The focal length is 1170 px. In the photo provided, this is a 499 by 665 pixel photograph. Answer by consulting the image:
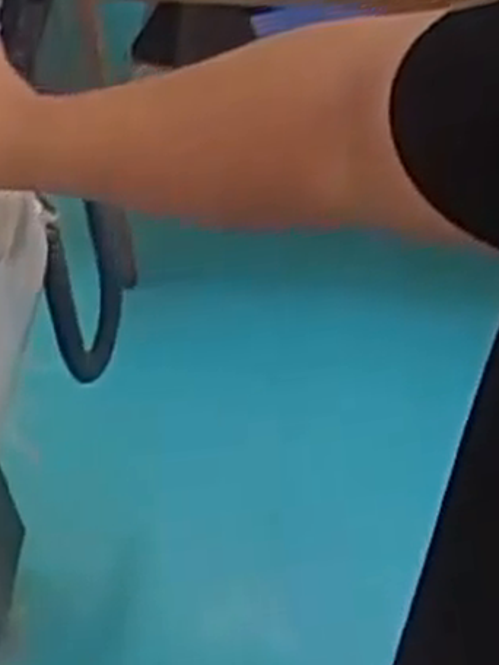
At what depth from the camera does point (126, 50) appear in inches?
66.00

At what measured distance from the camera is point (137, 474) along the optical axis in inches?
52.87

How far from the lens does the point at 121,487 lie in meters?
1.341

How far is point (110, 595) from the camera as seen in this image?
1355 millimetres

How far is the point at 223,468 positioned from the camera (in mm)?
1368

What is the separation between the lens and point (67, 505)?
132.3 centimetres

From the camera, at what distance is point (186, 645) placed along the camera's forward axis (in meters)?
1.374

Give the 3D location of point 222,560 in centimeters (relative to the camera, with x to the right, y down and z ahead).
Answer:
(-3.3, 27.0, 138.4)

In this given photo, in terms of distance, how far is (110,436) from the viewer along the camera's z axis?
132.1cm

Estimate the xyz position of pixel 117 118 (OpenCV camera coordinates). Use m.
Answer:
(-0.066, -0.106, 0.579)

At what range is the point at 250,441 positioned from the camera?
1365 mm
